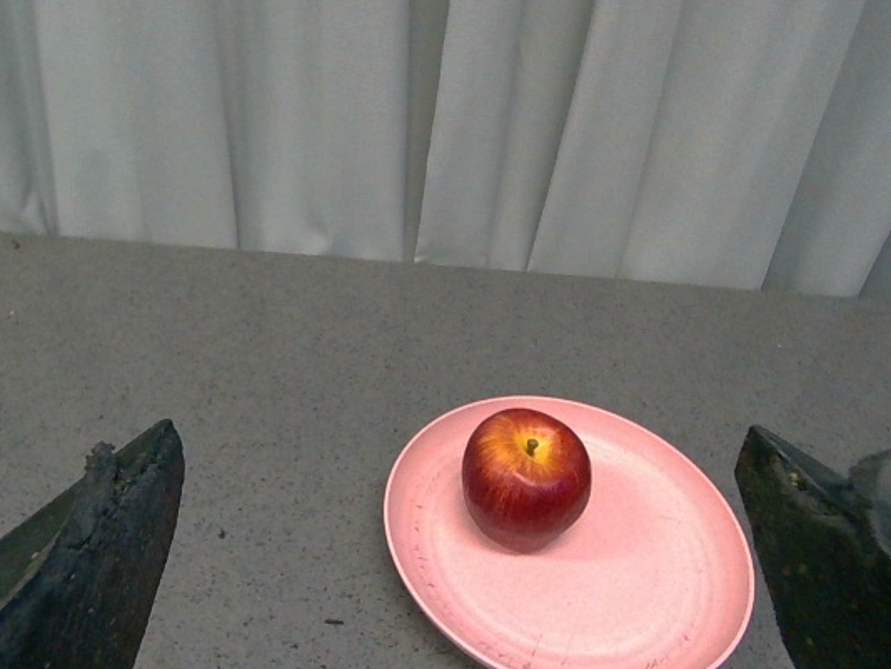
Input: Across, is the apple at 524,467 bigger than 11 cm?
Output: no
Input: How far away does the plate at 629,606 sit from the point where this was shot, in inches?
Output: ~15.5 in
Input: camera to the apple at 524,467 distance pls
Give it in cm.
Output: ~39.0 cm
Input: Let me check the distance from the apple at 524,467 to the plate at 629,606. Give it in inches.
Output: ~4.1 in
